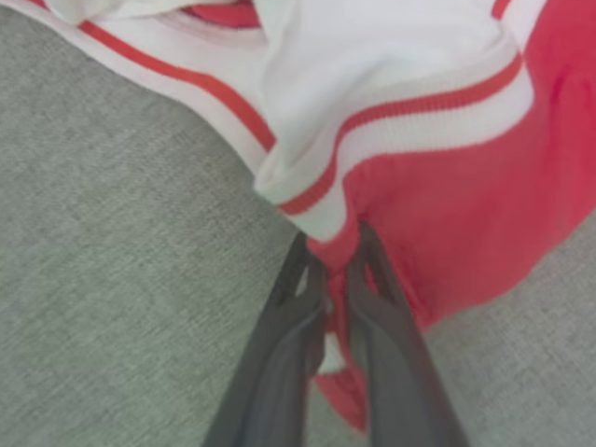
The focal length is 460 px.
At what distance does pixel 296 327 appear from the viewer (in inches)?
2.98

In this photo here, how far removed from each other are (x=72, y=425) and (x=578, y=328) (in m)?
0.14

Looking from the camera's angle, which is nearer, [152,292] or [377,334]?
[377,334]

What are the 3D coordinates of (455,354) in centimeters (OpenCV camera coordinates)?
(4.4, 3.6, 12.4)

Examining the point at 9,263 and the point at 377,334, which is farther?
the point at 9,263

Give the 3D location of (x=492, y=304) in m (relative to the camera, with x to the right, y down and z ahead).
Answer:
(0.055, 0.023, 0.123)

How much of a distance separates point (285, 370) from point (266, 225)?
5.7 cm

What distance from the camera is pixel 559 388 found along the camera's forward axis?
12.5 centimetres

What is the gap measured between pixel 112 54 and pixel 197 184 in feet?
0.13

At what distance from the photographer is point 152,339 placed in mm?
124

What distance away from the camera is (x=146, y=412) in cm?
12.4

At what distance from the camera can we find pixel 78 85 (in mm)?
124

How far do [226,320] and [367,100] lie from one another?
0.221 ft

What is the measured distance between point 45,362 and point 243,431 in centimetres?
8.4

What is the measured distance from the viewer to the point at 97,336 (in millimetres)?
124

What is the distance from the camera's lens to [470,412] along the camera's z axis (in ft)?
0.41

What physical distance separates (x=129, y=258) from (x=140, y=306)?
1.3 cm

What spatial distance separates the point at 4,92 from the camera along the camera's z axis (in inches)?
4.95

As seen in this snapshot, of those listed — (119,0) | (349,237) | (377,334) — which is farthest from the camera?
(119,0)

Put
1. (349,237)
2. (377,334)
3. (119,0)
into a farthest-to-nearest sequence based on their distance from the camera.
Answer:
(119,0) → (349,237) → (377,334)

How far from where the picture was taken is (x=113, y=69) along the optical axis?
12.3 cm

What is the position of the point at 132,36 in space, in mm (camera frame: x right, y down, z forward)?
(-42, -48, 120)

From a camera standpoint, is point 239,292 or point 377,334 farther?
point 239,292
